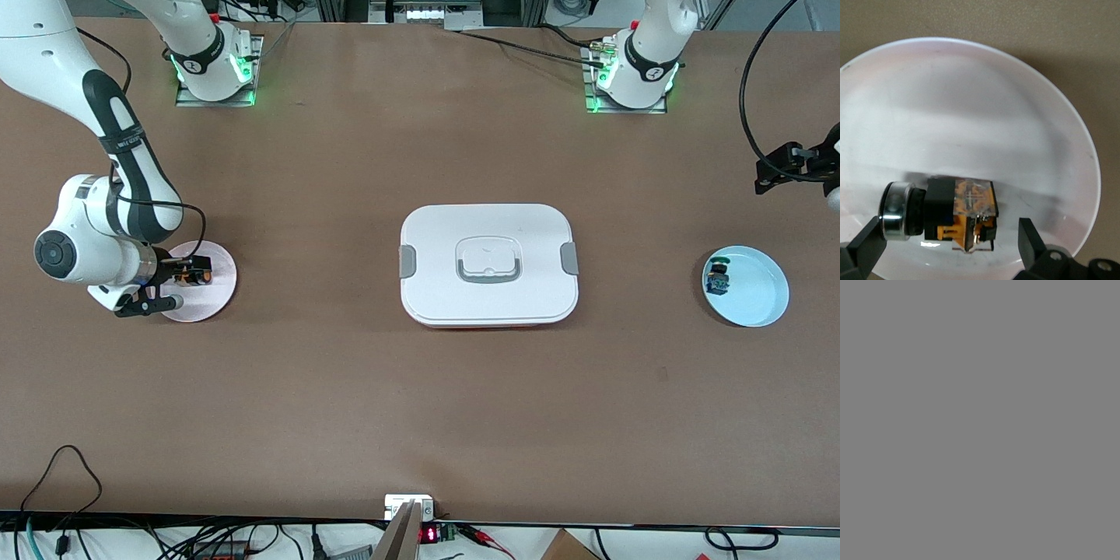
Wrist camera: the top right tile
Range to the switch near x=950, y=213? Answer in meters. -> About 0.122 meters.
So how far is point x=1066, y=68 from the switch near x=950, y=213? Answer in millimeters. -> It comes to 100 millimeters.
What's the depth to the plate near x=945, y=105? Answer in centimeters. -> Roughly 13.4 centimeters.
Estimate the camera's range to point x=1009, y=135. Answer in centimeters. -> Its depth is about 13.7 centimeters.
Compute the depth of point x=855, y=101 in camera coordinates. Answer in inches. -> Depth: 5.3 inches.
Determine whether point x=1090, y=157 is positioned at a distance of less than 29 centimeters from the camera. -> Yes
